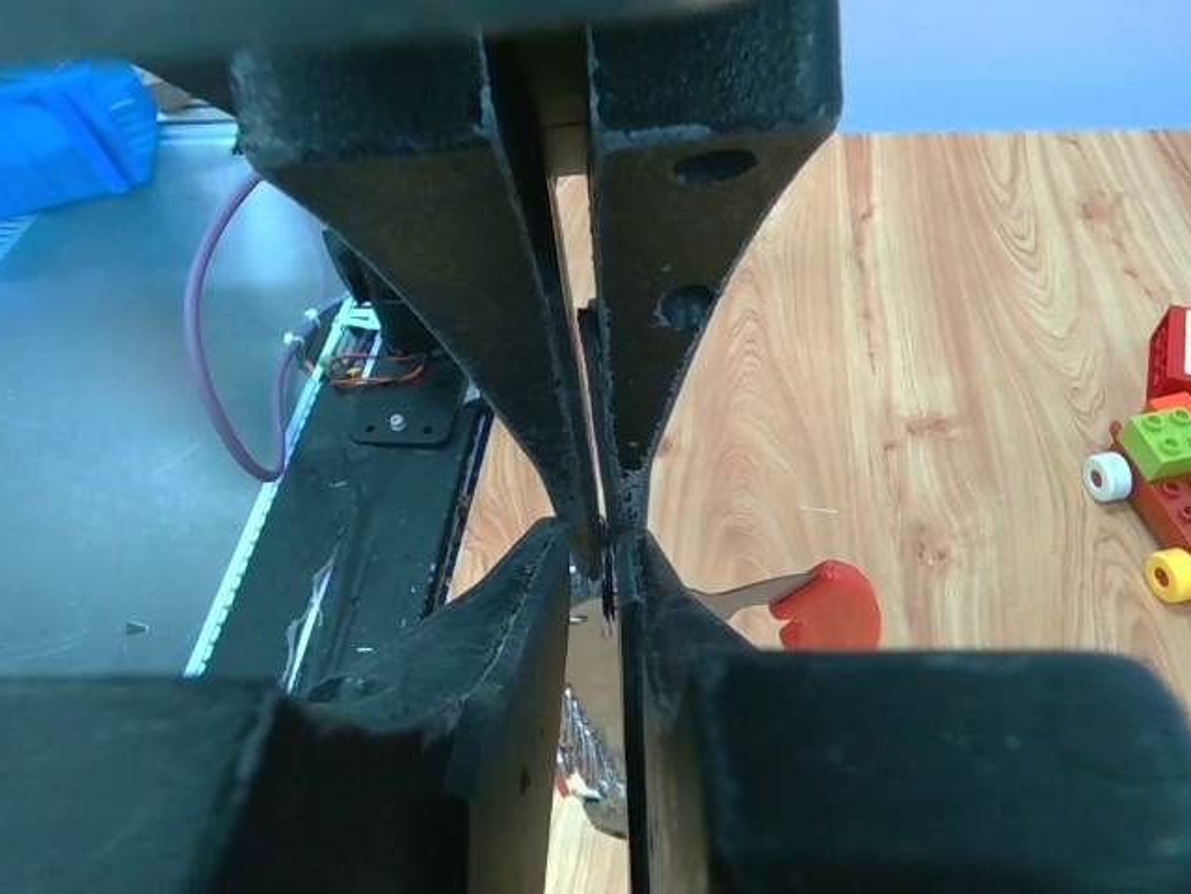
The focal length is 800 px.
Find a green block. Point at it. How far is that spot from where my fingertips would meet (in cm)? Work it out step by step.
Where the fingertips would meet: at (592, 539), depth ≈ 14.9 cm
Green block: at (1167, 442), depth ≈ 42.6 cm
Forward = object depth - fingertip depth = 42.6 - 14.9 = 27.7 cm
Right of the fingertips ≈ 29.8 cm
Down from the fingertips ≈ -1.8 cm
Total distance = sqrt(forward^2 + right^2 + down^2) = sqrt(27.7^2 + 29.8^2 + (-1.8)^2) = 40.7 cm
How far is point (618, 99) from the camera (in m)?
0.06
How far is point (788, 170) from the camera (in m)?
0.08
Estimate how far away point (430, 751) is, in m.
0.05
